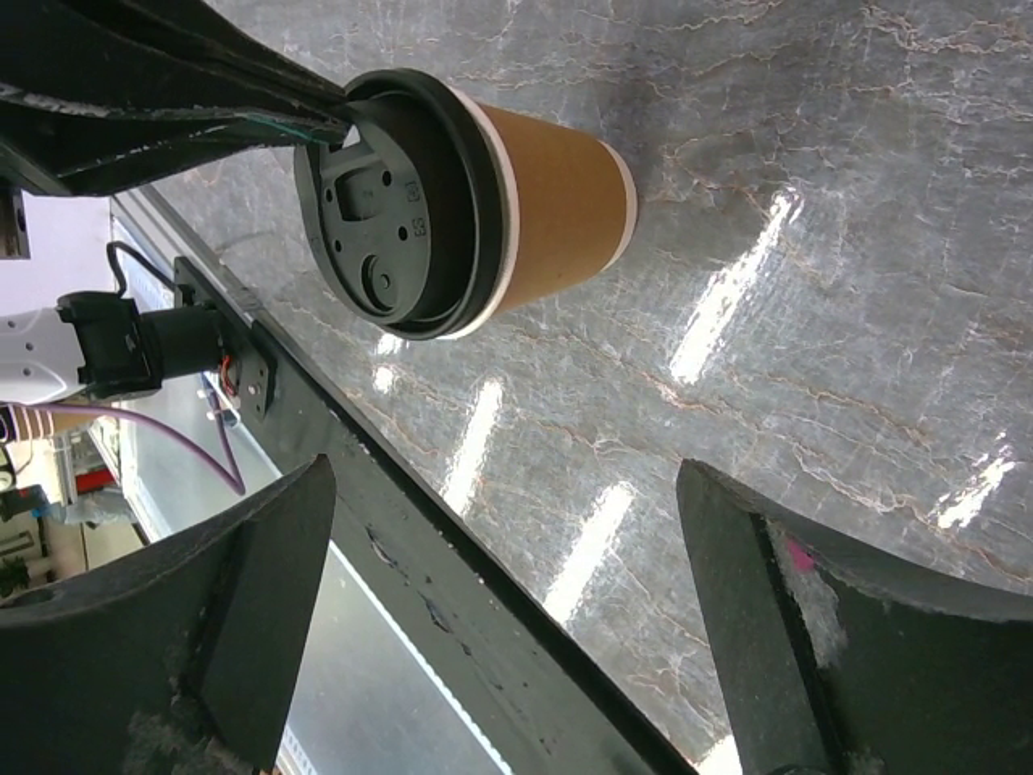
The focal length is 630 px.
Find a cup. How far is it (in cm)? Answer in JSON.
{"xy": [457, 210], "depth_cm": 19.0}
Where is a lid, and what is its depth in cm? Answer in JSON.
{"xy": [399, 201], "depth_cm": 19.0}
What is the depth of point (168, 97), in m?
0.14
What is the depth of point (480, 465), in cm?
38.2
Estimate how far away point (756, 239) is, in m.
0.24
